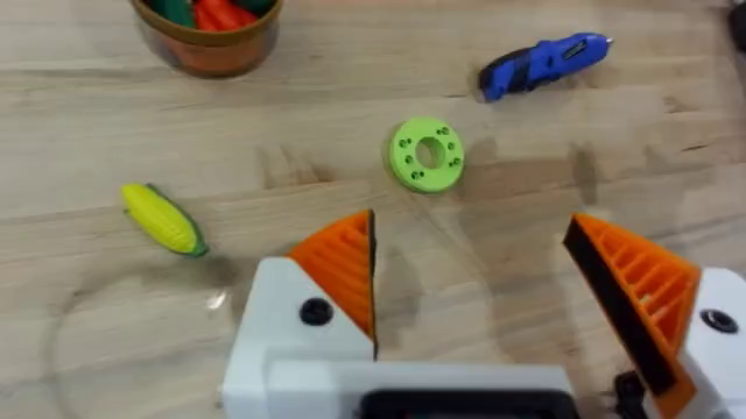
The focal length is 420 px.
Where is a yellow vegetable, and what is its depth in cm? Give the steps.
Pixel: (163, 219)
Edge pixels: (122, 185), (203, 254)
Size in the image = √((203 - 122)² + (254 - 185)²) = 106 px
Actual size ≈ 9.5 cm
Distance = focal length × actual size / size in the image = 420 × 9.5 / 106 = 37.6 cm
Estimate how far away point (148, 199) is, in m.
0.382
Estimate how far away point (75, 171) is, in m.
0.392
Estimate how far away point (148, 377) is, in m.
0.385
